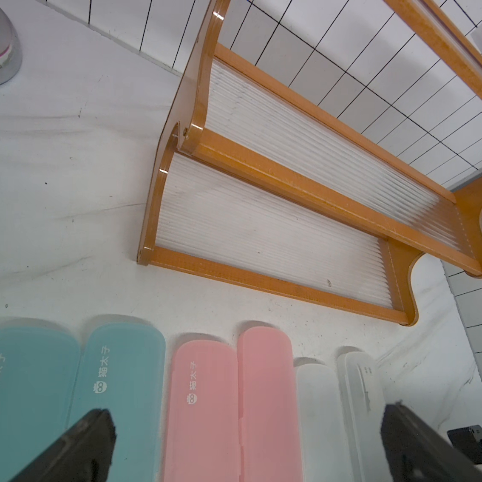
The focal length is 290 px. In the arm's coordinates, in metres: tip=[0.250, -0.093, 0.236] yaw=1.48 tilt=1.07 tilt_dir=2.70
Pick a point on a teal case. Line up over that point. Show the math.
Teal case: pixel (119, 383)
Spot straight below the gripper: (108, 420)
Gap right in the picture ≈ 0.000 m
Gap up in the picture ≈ 0.027 m
Picture right, in the arm's axes = (cos(yaw), sin(yaw)) = (cos(1.48), sin(1.48)) = (0.091, 0.996)
Picture up, in the arm's axes = (-sin(yaw), cos(yaw)) = (-0.996, 0.091)
Move = gap right · picture right + gap up · picture up = 0.000 · (0.091, 0.996) + 0.027 · (-0.996, 0.091) = (-0.027, 0.002) m
New position = tip + move = (0.250, -0.093) + (-0.027, 0.002) = (0.223, -0.091) m
Distance to move = √((-0.027)² + 0.002²) = 0.027 m
Lined up already (within 0.02 m)? 0.027 ≥ 0.02, so no
